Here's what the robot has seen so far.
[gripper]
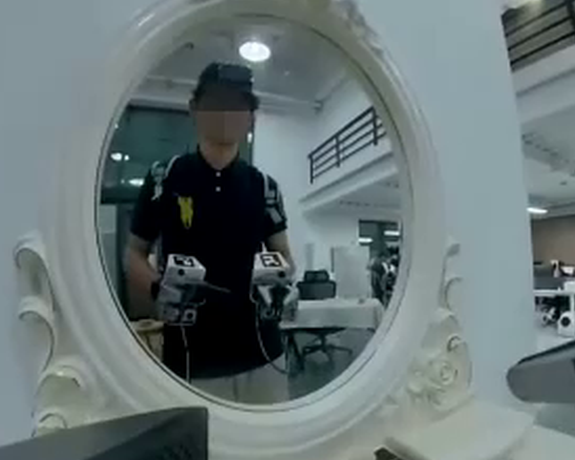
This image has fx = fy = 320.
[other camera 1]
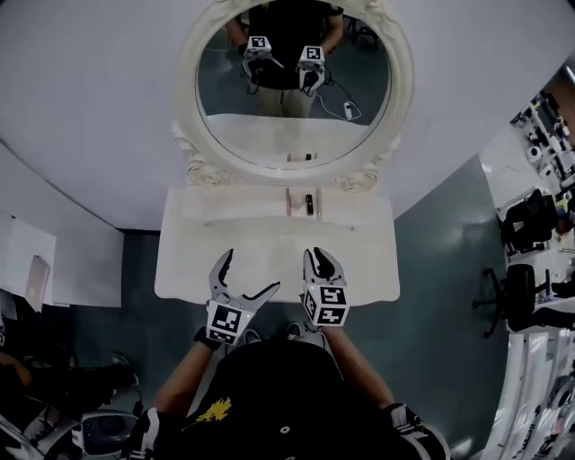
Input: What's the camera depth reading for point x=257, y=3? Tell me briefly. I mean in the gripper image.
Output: It's roughly 0.453 metres from the lens.
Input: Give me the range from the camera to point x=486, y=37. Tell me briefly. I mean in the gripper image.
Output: Looks like 0.726 metres.
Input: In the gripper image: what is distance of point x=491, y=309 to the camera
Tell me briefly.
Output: 0.577 metres.
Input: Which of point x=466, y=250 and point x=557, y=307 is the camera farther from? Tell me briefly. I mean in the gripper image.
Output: I think point x=557, y=307.
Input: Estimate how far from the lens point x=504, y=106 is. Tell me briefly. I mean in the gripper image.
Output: About 0.714 metres from the camera.
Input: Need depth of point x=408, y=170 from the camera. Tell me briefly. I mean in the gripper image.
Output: It's 0.540 metres away.
